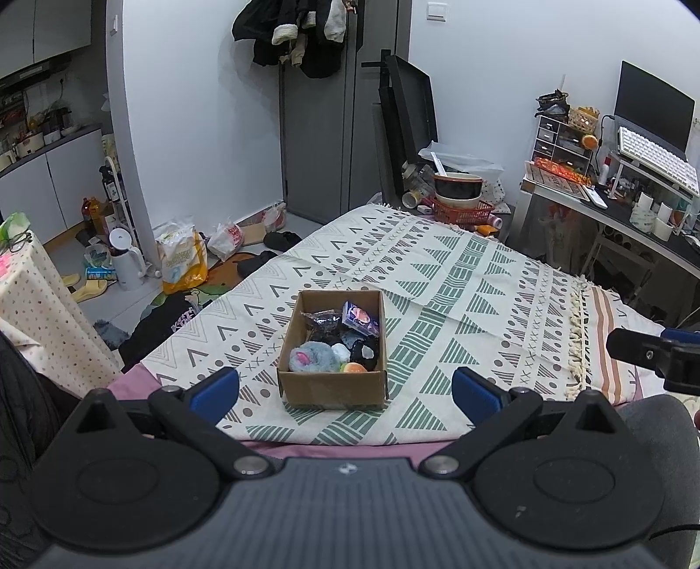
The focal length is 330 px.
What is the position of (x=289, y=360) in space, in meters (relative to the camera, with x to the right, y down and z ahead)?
(-0.087, 0.105, 0.484)

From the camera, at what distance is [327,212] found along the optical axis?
1861 mm

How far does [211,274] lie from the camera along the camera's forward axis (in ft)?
4.859

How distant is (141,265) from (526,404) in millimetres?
1655

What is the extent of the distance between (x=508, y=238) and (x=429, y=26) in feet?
3.064

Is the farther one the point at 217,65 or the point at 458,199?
the point at 217,65

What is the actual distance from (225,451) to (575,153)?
4.082 feet

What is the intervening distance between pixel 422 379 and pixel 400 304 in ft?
0.633

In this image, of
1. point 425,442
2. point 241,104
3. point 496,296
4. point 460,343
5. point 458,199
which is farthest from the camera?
point 241,104

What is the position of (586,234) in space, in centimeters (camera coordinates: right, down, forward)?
(88.7, -21.3, 95.3)

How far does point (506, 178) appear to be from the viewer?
3.823 feet

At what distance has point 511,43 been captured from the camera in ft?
2.740

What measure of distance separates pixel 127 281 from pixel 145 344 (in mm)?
520

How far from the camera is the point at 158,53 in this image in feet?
2.971

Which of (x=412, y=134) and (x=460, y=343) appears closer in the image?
(x=460, y=343)

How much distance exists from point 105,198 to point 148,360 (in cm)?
192.7

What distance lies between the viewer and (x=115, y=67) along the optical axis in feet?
2.769

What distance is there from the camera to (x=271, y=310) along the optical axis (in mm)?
668

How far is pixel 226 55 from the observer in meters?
1.174

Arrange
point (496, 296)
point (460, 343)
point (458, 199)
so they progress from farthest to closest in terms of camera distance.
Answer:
point (458, 199), point (496, 296), point (460, 343)

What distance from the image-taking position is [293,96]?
5.098 feet

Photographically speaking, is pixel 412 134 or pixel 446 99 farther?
pixel 446 99

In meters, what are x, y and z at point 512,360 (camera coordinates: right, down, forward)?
(0.314, 0.129, 0.551)
